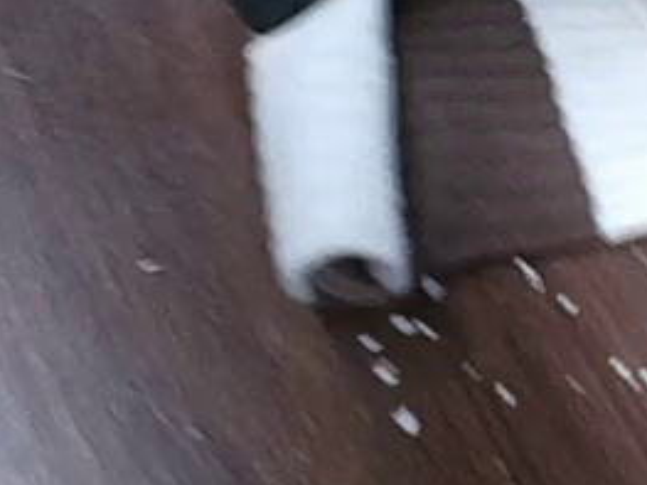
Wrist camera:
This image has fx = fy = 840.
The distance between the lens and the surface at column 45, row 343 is 133 mm.
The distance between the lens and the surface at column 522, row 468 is 133 mm.
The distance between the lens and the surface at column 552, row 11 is 175 mm.
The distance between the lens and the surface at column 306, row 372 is 136 mm.
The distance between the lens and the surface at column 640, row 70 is 171 mm.
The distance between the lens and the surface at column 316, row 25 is 141 mm.
